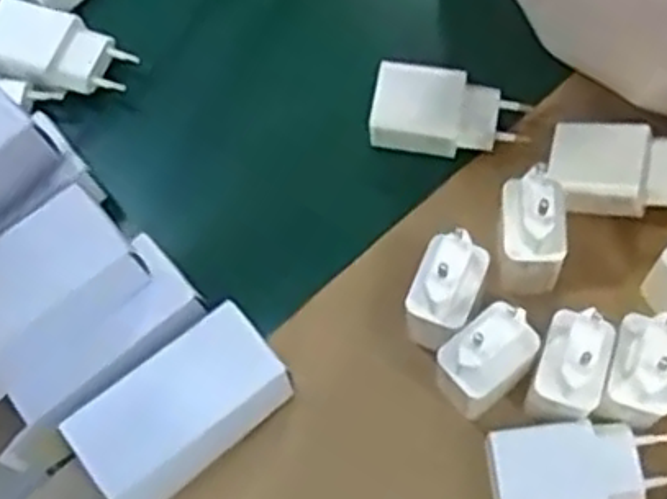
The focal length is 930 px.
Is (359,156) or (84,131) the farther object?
(359,156)

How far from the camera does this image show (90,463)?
1.289ft

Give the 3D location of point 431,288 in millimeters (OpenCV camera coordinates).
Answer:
(40, 16, 378)

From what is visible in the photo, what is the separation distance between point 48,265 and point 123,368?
0.055 meters

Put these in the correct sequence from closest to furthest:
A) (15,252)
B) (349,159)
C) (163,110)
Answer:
1. (15,252)
2. (163,110)
3. (349,159)

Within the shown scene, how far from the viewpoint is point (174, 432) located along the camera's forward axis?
1.308 ft

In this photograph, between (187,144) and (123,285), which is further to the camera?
(187,144)

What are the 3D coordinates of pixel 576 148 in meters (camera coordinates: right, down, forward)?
(0.115, -0.048, 0.434)

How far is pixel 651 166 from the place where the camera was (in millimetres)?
421

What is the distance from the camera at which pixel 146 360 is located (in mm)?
410

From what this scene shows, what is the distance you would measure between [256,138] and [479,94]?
6.82 inches

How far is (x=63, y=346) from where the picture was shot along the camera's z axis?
15.98 inches

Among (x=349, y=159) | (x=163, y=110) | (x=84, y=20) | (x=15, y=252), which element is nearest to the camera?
(x=15, y=252)

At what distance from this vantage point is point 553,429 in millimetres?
389

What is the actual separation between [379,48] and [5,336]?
308 millimetres

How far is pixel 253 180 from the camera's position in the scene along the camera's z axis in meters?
0.590

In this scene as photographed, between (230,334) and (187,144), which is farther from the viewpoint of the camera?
(187,144)

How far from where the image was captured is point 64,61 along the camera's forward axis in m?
0.487

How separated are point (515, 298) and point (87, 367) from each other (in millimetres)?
196

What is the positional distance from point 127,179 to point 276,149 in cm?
9.9

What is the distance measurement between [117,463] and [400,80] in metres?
0.222

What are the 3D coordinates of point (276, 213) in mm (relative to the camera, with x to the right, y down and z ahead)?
(-36, -23, 602)

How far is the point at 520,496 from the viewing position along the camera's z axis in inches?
14.96
